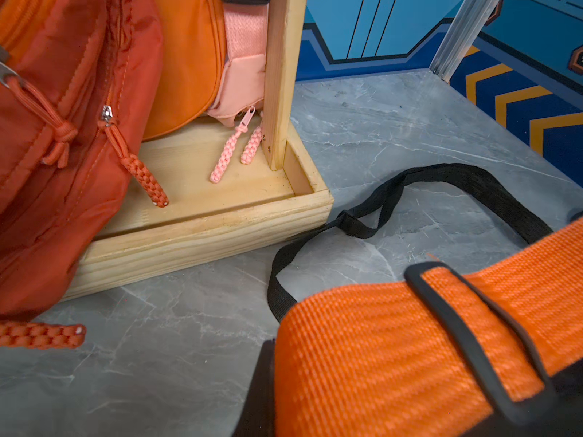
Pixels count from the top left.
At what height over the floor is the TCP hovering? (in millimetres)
Roughly 128 mm.
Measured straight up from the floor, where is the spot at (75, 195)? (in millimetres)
Roughly 74 mm.
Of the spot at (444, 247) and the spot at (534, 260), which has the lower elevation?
The spot at (444, 247).
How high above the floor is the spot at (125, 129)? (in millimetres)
Roughly 100 mm.
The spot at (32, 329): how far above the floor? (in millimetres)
Roughly 63 mm.
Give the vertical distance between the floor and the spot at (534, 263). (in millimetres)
Roughly 151 mm.
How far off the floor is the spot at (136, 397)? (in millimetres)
Roughly 0 mm.
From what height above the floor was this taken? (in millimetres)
Roughly 235 mm.
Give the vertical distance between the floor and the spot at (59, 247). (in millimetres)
Roughly 67 mm.
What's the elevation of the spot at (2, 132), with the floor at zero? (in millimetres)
Roughly 133 mm.
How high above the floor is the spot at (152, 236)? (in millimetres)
Roughly 52 mm.
